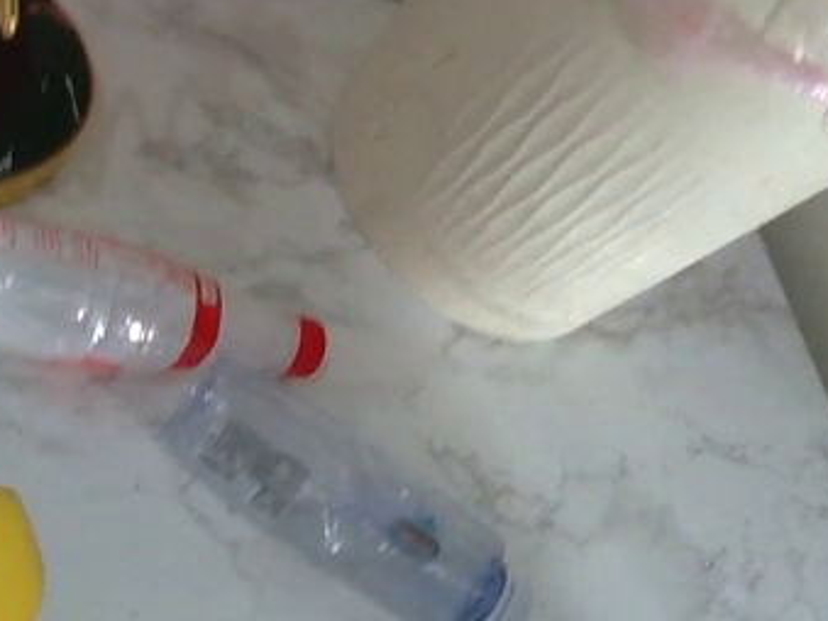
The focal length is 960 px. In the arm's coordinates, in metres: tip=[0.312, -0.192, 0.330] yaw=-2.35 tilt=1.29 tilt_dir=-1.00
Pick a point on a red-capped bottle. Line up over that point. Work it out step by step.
Red-capped bottle: at (25, 294)
Spot straight below the gripper: below the image
Offset right in the image ≈ -0.028 m
Offset up in the image ≈ 0.175 m
Image right, in the arm's axes = (cos(yaw), sin(yaw)) = (cos(-2.35), sin(-2.35)) = (-0.703, -0.711)
Image up, in the arm's axes = (-sin(yaw), cos(yaw)) = (0.711, -0.703)
Move = offset right × image right + offset up × image up = -0.028 × (-0.703, -0.711) + 0.175 × (0.711, -0.703) = (0.144, -0.103) m
New position = tip + move = (0.312, -0.192) + (0.144, -0.103) = (0.456, -0.295) m
Distance to move = √(0.144² + (-0.103)²) = 0.177 m
Lined up to begin with (within 0.02 m)? 0.177 ≥ 0.02, so no
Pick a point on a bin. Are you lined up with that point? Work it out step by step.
Bin: at (560, 177)
Spot straight below the gripper: below the image
Offset right in the image ≈ 0.163 m
Offset up in the image ≈ 0.286 m
Image right, in the arm's axes = (cos(yaw), sin(yaw)) = (cos(-2.35), sin(-2.35)) = (-0.703, -0.711)
Image up, in the arm's axes = (-sin(yaw), cos(yaw)) = (0.711, -0.703)
Move = offset right × image right + offset up × image up = 0.163 × (-0.703, -0.711) + 0.286 × (0.711, -0.703) = (0.089, -0.317) m
New position = tip + move = (0.312, -0.192) + (0.089, -0.317) = (0.401, -0.509) m
Distance to move = √(0.089² + (-0.317)²) = 0.329 m
Lined up (within 0.02 m)? 0.329 ≥ 0.02, so no
